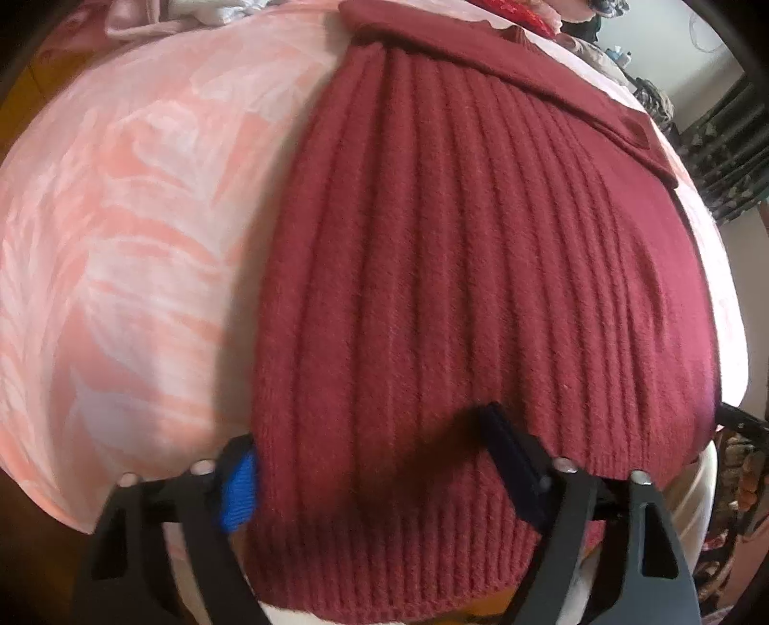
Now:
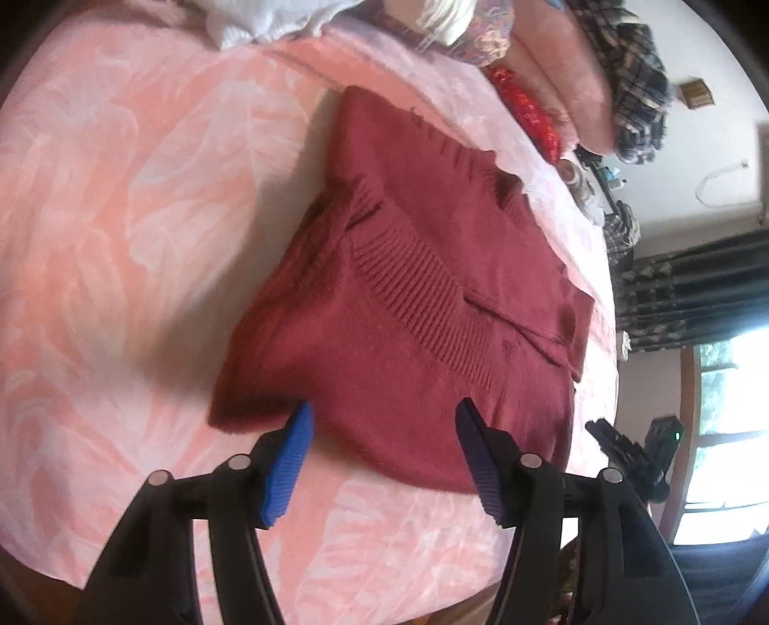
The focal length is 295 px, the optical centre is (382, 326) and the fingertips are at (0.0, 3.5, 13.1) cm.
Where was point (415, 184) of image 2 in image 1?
[429, 28]
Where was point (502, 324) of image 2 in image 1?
[570, 114]
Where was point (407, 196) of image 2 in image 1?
[425, 32]
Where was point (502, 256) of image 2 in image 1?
[537, 65]
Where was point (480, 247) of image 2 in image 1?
[513, 56]
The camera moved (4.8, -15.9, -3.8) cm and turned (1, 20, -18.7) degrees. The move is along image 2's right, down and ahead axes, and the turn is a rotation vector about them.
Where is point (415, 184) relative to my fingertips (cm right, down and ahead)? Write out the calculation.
Same point in image 1: (429, 28)
Lens distortion: too large to triangulate
Depth by eye ~ 25.6 cm
Right of the camera ~ 3.1 cm
Down from the camera ~ -13.5 cm
Offset = (right, down, depth) - fingertips = (3.1, -13.5, 25.6) - (0.0, 3.5, 13.1) = (3.1, -17.0, 12.5) cm
Would closing now pinch that exact spot? no
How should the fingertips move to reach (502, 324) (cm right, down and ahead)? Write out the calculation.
Same point in image 1: (570, 114)
Lens distortion: too large to triangulate
Depth by eye ~ 31.2 cm
Right of the camera ~ 13.5 cm
Down from the camera ~ -0.3 cm
Offset = (right, down, depth) - fingertips = (13.5, -0.3, 31.2) - (0.0, 3.5, 13.1) = (13.5, -3.8, 18.1) cm
Would closing now pinch that exact spot? no
